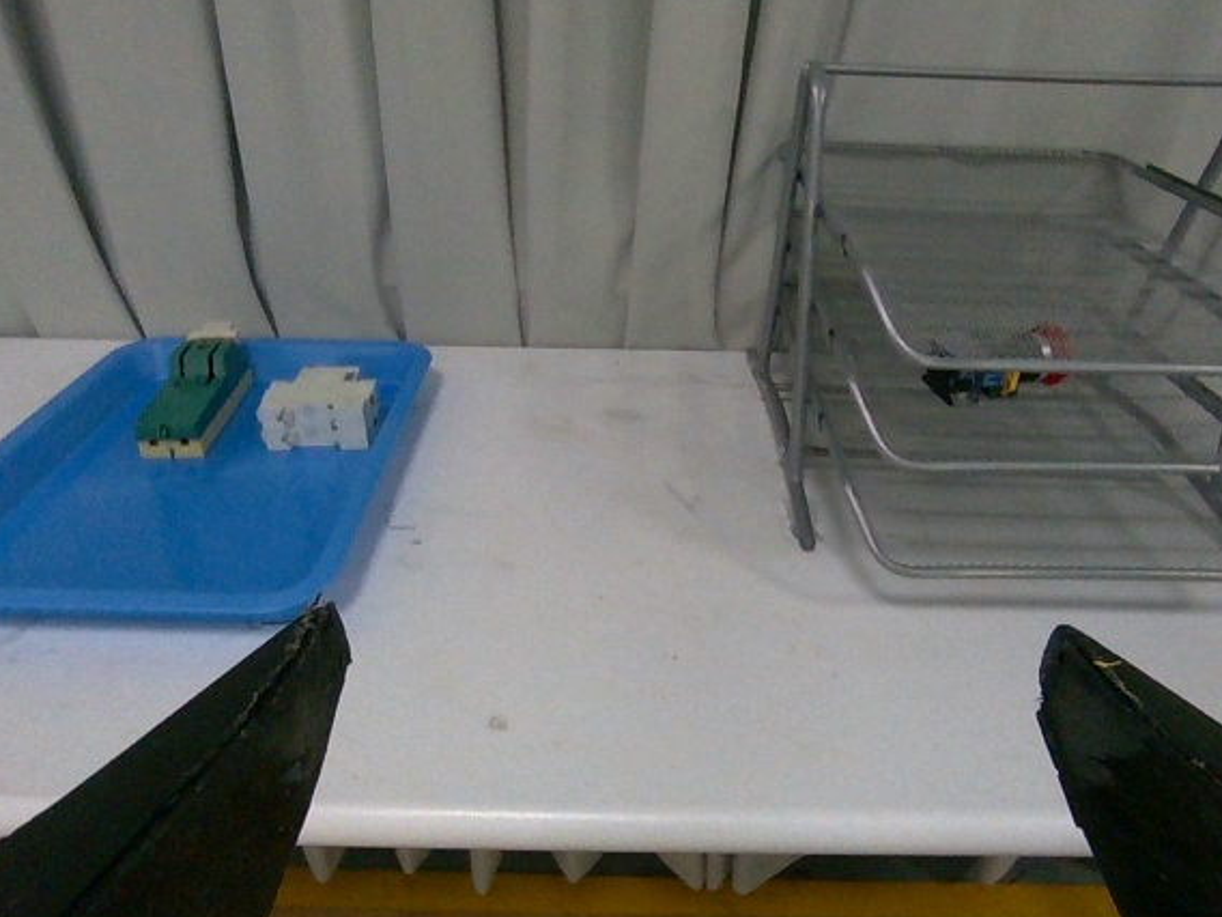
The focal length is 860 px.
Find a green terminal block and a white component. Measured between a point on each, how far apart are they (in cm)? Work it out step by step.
Green terminal block: pixel (199, 401), depth ≈ 61.1 cm
White component: pixel (328, 407), depth ≈ 58.9 cm
Difference across the image ≈ 10.0 cm
Depth difference = 61.1 - 58.9 = 2.2 cm
Total distance = √(difference across the image² + depth difference²) = √(10.0² + 2.2²) = 10.2 cm
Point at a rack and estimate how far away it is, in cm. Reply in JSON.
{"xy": [1106, 283], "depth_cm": 63.6}
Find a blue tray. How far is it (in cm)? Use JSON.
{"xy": [59, 526], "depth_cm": 54.0}
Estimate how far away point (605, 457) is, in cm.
61.5
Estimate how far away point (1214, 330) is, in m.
0.540
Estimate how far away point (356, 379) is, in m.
0.619
